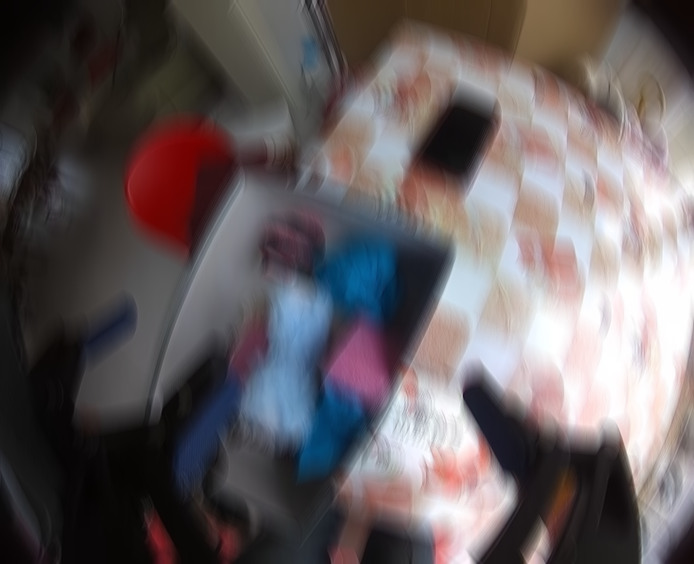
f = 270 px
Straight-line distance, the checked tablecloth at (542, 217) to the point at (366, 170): 230 mm.
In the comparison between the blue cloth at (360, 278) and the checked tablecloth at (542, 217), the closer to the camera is the blue cloth.
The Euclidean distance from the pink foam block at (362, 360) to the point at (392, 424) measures 70 mm.
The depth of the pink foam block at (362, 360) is 185 mm.
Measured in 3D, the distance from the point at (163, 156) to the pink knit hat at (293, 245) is 524 mm.
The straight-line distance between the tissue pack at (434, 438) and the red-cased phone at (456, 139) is 334 mm.
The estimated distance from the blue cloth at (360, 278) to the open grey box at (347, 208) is 60 mm.
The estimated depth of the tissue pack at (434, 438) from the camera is 196 mm.
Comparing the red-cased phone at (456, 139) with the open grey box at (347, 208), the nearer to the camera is the open grey box.
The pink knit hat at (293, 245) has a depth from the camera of 255 mm.
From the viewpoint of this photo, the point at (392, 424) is 205 mm away.
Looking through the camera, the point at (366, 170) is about 299 mm away.
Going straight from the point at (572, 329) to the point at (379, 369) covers 255 mm.
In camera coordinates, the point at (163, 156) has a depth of 458 mm.
